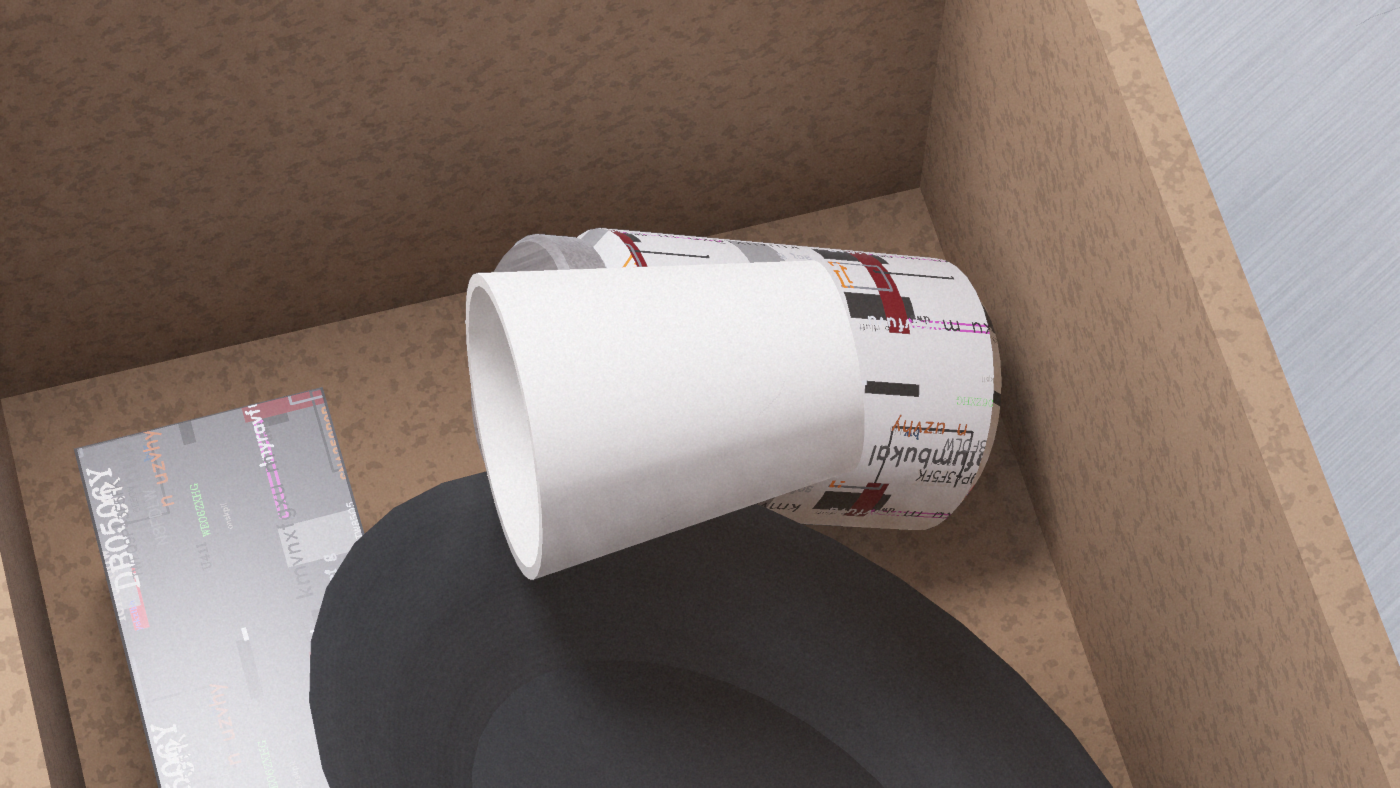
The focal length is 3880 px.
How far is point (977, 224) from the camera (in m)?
1.091
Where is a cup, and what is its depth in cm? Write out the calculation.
Position in the image: (655, 398)
Opposite edges: (644, 267), (691, 525)
Apparent span = sqrt((691 - 644)^2 + (525 - 267)^2) = 262 px
True span ≈ 6.1 cm
Distance from the camera = focal length * true span / apparent span = 3880 * 6.1 / 262 = 90.3 cm
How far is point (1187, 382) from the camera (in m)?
0.915
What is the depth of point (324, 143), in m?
1.042
